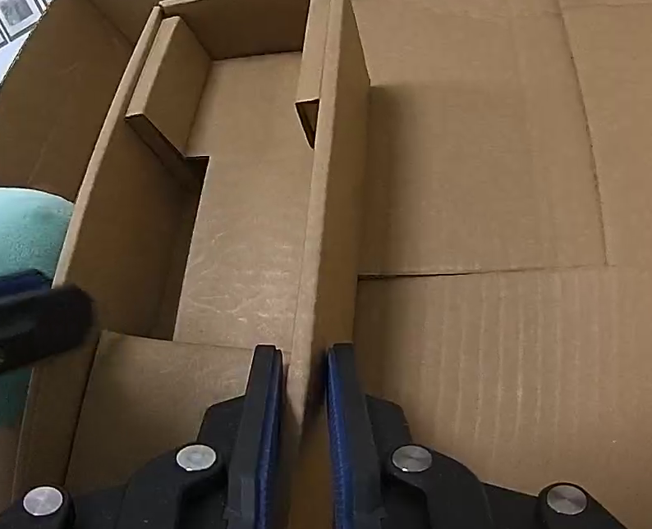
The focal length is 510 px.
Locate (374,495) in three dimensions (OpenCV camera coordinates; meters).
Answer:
(0.007, 0.034, 0.069)

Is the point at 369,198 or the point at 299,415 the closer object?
the point at 299,415

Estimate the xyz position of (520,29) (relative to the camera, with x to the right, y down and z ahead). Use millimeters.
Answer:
(70, -82, 155)

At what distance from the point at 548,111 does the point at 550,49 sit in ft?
0.091

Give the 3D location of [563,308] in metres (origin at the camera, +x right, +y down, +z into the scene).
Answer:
(0.059, 0.012, 0.116)

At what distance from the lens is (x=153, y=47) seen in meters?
0.154

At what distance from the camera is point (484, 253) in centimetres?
13.1

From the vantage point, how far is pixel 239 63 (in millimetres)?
172

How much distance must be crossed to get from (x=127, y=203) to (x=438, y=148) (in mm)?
99

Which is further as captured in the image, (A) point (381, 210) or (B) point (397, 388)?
(A) point (381, 210)

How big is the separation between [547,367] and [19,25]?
5.824 feet

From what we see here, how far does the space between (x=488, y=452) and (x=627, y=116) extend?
103 millimetres

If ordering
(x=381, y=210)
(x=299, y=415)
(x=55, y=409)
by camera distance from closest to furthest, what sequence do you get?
(x=299, y=415) < (x=55, y=409) < (x=381, y=210)

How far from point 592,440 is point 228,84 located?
15.8 centimetres

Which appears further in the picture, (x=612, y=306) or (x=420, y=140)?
(x=420, y=140)

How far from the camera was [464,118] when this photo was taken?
0.494 feet

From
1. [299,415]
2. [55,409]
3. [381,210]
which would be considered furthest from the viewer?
[381,210]

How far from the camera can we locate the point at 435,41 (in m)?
0.168

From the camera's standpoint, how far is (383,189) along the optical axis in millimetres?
152

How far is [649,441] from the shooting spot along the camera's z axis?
0.094 meters

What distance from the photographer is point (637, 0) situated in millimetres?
136

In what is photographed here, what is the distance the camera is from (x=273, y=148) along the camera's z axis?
154mm
